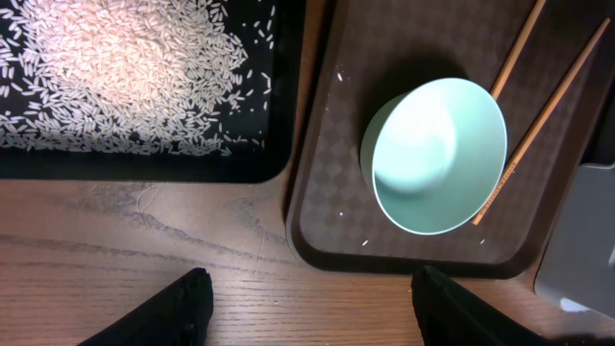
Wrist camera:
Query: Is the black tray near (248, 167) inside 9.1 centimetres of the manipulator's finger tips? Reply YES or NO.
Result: NO
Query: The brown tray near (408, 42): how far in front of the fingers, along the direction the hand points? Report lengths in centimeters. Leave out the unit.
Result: 19.7
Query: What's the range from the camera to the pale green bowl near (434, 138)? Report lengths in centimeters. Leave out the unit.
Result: 27.1
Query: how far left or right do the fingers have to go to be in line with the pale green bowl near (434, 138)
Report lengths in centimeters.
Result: 10.9 right
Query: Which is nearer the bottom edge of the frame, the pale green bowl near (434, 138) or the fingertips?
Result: the fingertips
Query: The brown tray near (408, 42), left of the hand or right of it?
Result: right
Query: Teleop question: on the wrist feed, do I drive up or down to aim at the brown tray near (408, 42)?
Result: up
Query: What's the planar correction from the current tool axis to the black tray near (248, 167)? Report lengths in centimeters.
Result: 4.3 left, then 2.2 down
